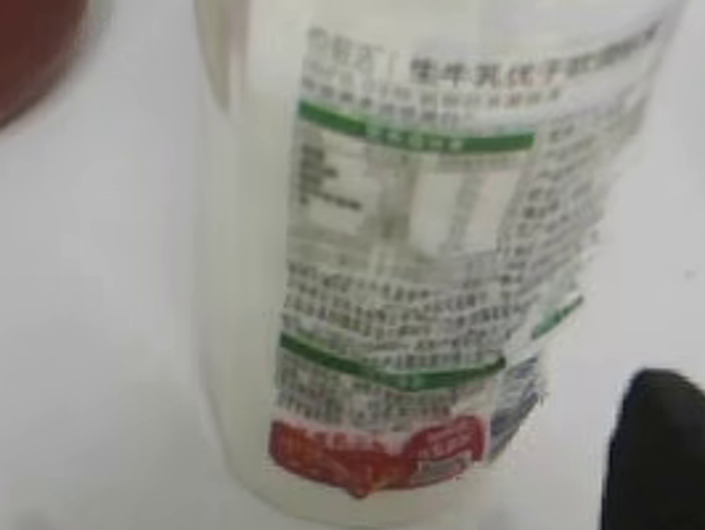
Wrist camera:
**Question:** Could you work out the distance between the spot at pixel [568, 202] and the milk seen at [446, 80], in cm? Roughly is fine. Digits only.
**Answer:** 3

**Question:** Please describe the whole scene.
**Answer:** A clear bottle with a pale, whitish look sits against a plain white surface, and its label has blurry Chinese text, green bands and a red patch near the bottom. A dark reddish object is partly visible in the top left corner, and a black shape pokes in at the lower right.

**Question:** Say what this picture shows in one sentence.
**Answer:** It is a blurry close-up of a whitish bottle with a label of Chinese text, set against a white background.

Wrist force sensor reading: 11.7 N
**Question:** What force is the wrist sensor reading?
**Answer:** The wrist force sensor reads 11.7 N.

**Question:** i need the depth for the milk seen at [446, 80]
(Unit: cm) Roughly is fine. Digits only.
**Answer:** 12

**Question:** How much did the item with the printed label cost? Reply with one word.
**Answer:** Unknown

